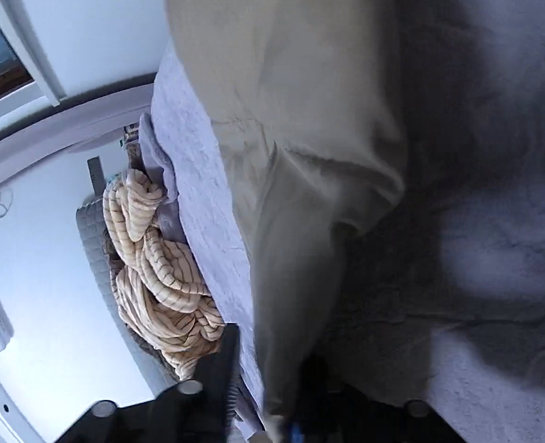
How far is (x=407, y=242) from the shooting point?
0.096m

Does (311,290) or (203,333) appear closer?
(311,290)

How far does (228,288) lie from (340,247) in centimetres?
33.2

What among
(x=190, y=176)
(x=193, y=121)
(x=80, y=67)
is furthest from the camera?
(x=80, y=67)

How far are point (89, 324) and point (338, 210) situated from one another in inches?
70.67

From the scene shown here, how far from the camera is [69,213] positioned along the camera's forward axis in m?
1.352

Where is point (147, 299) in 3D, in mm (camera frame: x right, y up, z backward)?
(-274, -165, -564)

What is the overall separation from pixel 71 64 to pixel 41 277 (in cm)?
121.8

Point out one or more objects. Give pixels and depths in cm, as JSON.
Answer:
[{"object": "sleeve", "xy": [289, 175], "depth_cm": 8.9}]

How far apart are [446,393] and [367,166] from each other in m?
0.102

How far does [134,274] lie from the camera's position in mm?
589

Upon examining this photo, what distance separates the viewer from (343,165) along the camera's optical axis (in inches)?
2.98

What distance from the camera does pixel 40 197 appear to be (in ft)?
4.192

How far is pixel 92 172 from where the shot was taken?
55.31 inches

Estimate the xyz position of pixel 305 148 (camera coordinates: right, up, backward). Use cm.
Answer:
(1.0, 2.2, -8.5)

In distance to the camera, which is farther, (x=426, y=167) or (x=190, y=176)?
(x=190, y=176)

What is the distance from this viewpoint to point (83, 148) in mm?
1369

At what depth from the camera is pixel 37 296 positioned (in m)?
1.247
